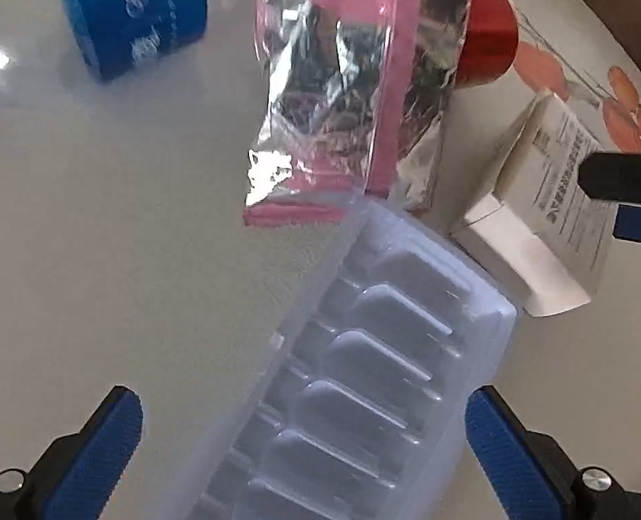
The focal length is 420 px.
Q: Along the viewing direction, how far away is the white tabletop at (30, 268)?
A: 11.8 centimeters
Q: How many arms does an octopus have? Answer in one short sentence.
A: An octopus has eight arms.
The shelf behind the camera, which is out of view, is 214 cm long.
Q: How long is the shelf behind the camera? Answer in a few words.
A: 214 cm long
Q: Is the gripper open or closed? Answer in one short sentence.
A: The gripper is open.
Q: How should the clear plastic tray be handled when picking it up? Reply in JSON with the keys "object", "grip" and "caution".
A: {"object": "clear plastic tray", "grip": "hold it gently by its opposite sides", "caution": "the thin plastic may bend or crack if squeezed hard"}
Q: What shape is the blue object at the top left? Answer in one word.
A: Cylinder
